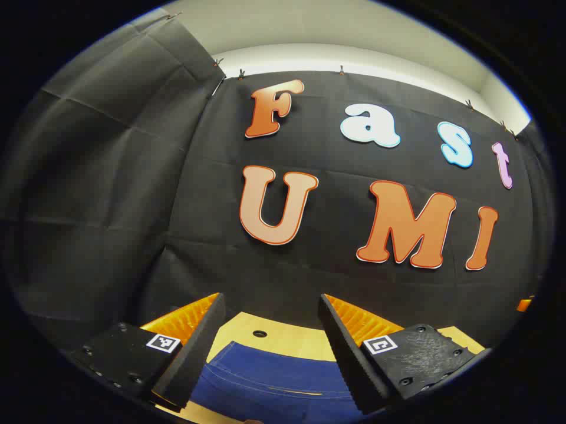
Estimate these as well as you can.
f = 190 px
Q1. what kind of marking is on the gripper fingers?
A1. Black and white square tags

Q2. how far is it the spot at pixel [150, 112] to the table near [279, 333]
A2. Between the spot at pixel [150, 112] and the table near [279, 333], the distance is 112.2cm.

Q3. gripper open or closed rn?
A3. The gripper is open.

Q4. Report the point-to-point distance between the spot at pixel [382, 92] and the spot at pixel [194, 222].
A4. The spot at pixel [194, 222] lies at a distance from the spot at pixel [382, 92] of about 97.1cm.

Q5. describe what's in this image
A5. A fisheye view past two gripper fingers shows a black cloth backdrop with colorful letters on it, above a light wooden surface with something blue on it.

